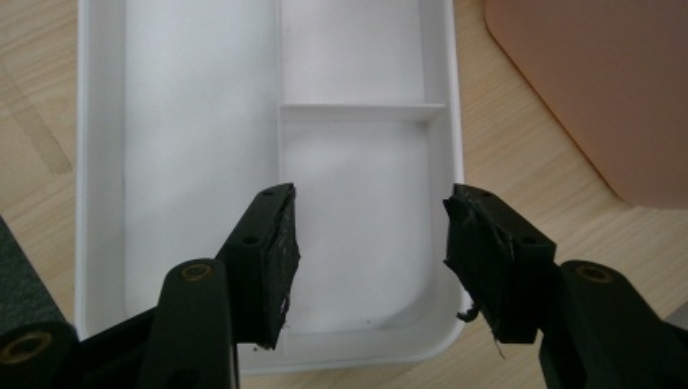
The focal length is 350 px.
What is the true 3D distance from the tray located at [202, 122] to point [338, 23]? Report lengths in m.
It's about 0.086 metres.
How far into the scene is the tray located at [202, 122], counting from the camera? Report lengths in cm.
About 17.1 centimetres.
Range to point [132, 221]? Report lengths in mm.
It's 165 millimetres away.
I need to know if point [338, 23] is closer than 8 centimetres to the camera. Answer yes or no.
No.
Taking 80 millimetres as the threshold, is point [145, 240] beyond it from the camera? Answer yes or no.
Yes.
